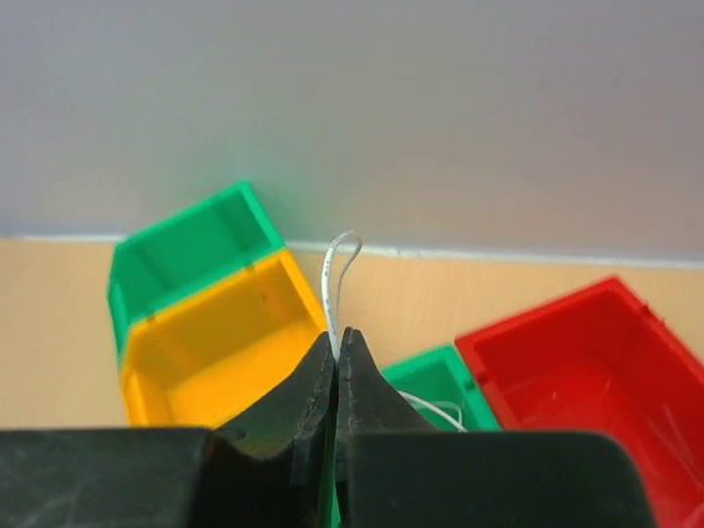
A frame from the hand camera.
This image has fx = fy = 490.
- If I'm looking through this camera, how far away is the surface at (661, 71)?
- 0.311 meters
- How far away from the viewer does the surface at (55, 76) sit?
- 0.450 meters
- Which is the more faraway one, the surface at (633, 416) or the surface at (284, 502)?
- the surface at (633, 416)
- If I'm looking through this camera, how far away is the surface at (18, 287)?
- 0.598 meters
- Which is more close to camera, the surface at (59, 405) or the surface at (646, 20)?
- the surface at (646, 20)
